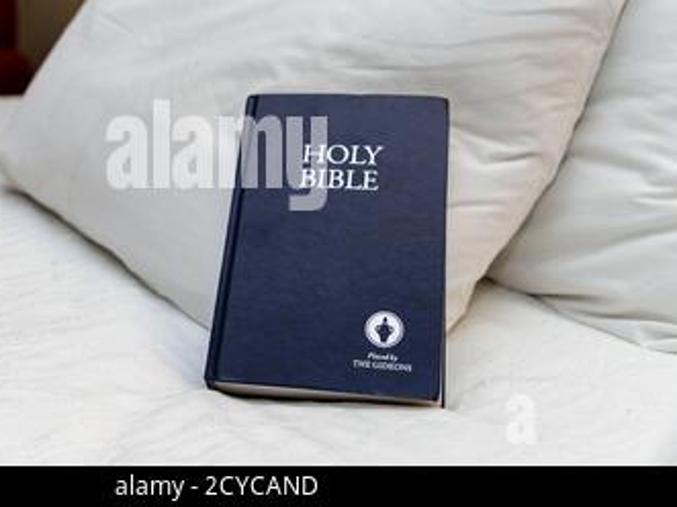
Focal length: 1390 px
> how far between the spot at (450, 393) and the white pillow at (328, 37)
Close to 299 millimetres.
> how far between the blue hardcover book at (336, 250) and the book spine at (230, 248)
Close to 78 millimetres.
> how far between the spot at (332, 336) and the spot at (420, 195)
Close to 124 millimetres.
